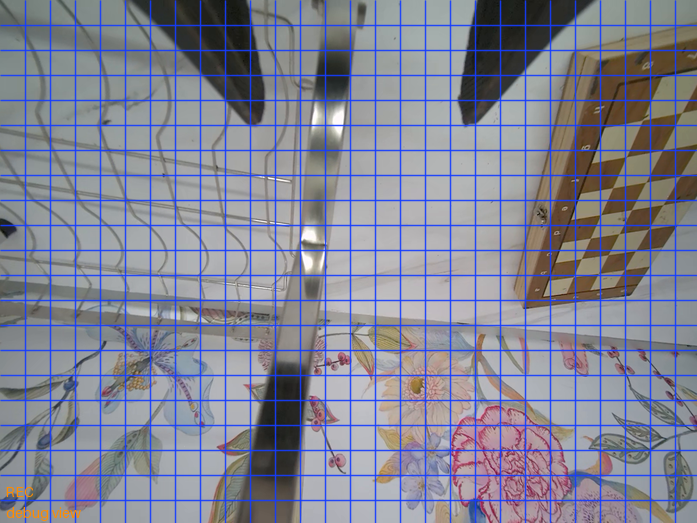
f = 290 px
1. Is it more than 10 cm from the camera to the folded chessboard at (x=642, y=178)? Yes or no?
yes
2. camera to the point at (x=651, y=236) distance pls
26.3 cm
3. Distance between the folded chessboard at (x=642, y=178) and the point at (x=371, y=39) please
23.7 cm
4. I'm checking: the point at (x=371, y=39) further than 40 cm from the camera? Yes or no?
no
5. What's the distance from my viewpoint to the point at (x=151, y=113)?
24.2 cm
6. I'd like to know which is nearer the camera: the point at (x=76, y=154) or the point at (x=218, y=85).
the point at (x=218, y=85)
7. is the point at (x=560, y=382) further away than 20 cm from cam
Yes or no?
yes
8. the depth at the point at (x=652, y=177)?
22.5 cm
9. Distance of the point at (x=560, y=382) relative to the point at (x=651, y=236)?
25.5 cm
